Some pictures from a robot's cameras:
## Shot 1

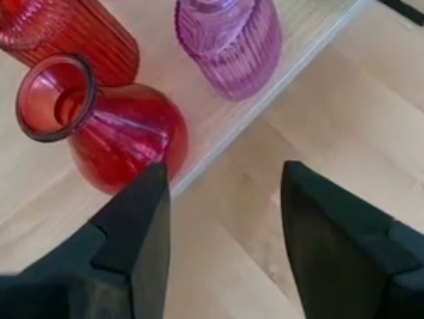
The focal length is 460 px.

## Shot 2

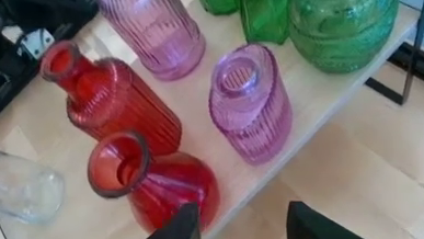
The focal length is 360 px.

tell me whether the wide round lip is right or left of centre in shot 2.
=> Left.
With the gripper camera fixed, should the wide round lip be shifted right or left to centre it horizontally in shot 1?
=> Right.
